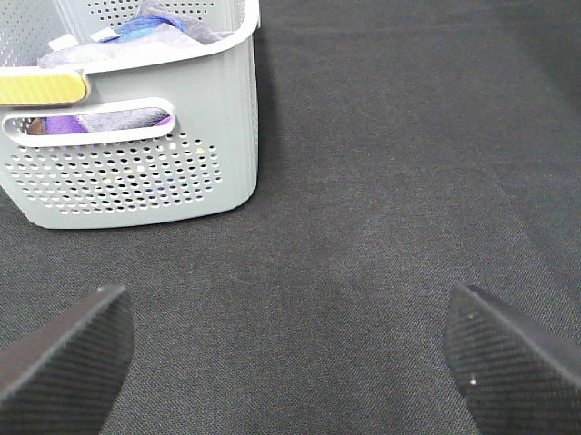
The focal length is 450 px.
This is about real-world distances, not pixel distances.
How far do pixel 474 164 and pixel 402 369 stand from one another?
24.2cm

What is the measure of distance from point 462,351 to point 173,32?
1.521 feet

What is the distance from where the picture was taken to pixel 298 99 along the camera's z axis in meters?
0.555

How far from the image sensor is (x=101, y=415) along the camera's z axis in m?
0.105

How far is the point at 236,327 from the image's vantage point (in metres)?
0.376

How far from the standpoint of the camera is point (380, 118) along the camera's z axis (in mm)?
530

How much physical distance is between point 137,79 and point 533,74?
20.13 inches

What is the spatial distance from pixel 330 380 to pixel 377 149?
25.8 centimetres

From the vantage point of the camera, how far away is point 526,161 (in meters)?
0.483

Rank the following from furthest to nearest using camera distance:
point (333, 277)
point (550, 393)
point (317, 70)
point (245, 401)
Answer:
point (317, 70) > point (333, 277) > point (245, 401) > point (550, 393)

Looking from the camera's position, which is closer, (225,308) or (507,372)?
(507,372)

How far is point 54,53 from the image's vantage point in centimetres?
45.6

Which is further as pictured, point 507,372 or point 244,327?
point 244,327

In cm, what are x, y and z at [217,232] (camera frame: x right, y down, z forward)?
(-7.0, 1.5, 43.3)

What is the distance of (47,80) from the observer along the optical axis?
0.933 ft

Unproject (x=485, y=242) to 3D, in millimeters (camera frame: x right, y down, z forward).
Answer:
(180, 23, 419)

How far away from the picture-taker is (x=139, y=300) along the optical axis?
1.287 ft

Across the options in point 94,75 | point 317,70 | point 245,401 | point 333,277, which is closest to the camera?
point 94,75

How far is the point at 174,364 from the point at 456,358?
29.1 centimetres

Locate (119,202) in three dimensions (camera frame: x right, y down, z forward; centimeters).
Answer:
(-15.3, -1.3, 40.2)

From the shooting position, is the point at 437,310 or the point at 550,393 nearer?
the point at 550,393

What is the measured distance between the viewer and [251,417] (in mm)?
335

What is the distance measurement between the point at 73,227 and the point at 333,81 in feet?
1.164
